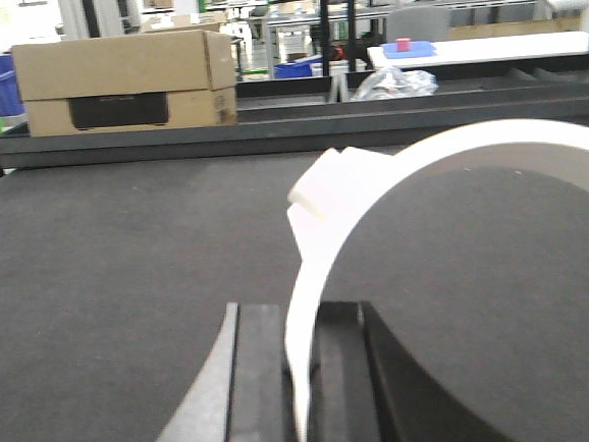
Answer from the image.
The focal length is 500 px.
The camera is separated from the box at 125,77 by 112.0 cm.
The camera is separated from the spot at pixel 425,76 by 177.7 cm.
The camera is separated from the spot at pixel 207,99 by 113.1 cm.
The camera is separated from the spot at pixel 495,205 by 83.9 cm.
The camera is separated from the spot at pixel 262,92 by 190.9 cm.
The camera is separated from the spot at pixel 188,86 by 111.9 cm.
